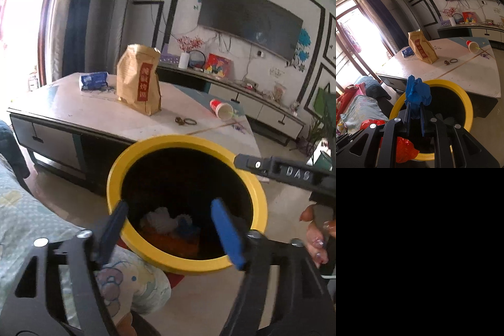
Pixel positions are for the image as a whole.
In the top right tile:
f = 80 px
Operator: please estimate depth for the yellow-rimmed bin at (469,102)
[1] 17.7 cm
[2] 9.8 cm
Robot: 1
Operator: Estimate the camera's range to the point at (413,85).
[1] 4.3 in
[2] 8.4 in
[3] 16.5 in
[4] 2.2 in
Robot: 1
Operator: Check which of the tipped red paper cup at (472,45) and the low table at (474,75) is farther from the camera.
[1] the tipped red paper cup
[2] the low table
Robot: 1
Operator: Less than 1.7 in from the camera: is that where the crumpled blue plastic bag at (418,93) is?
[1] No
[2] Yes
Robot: 1
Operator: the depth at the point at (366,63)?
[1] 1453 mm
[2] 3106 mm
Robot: 1
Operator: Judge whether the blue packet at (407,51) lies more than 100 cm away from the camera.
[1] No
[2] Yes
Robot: 1
